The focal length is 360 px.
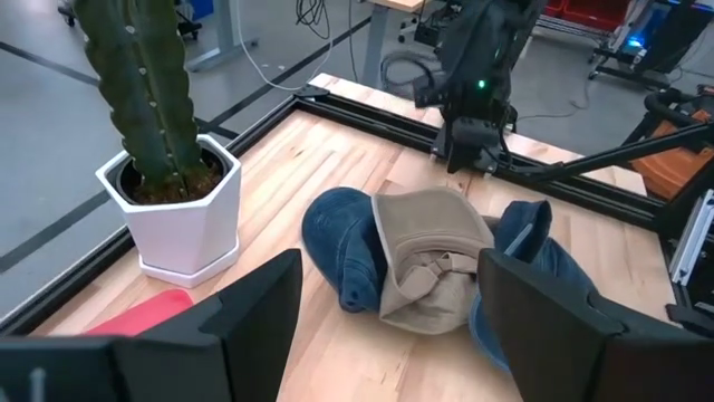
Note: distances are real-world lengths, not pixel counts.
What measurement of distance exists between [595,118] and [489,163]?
2.97 m

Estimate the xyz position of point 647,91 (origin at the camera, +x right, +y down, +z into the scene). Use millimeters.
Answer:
(2859, -1125, 3546)

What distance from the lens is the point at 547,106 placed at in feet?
10.01

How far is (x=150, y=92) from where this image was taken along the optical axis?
29.5 centimetres

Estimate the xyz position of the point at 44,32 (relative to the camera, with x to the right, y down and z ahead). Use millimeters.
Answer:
(-2493, -1351, 2823)

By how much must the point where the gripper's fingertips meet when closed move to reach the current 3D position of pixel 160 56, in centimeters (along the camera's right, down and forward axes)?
(-16.9, -13.7, 17.6)

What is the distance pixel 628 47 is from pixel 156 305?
4830 mm

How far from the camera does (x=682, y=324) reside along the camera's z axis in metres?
0.50

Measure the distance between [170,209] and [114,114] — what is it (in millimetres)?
98

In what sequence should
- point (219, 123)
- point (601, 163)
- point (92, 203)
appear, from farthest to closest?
point (219, 123)
point (92, 203)
point (601, 163)

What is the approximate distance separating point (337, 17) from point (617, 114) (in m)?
2.72

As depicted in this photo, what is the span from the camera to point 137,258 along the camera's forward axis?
47.0 centimetres

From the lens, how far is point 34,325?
1.278 ft

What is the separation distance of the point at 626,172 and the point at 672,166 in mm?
1518

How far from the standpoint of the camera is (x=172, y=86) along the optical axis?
1.023ft

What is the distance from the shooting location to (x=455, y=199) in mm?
488

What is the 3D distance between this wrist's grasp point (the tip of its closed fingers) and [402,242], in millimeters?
346

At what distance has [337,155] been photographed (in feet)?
2.25

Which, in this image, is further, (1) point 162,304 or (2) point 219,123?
(2) point 219,123

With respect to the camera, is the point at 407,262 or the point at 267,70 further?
the point at 267,70

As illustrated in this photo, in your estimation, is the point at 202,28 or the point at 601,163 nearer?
the point at 601,163

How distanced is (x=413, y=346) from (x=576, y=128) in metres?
3.02

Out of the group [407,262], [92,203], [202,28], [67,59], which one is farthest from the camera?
[202,28]

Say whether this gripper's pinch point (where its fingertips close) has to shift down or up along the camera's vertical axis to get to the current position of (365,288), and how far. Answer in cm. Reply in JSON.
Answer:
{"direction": "down", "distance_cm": 7.9}

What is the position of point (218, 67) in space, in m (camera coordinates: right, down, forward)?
(-1.098, -1.058, 2.779)

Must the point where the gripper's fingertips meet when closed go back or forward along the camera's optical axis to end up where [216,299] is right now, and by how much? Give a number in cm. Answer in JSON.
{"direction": "back", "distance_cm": 3.7}

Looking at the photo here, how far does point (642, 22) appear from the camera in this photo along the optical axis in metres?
3.60
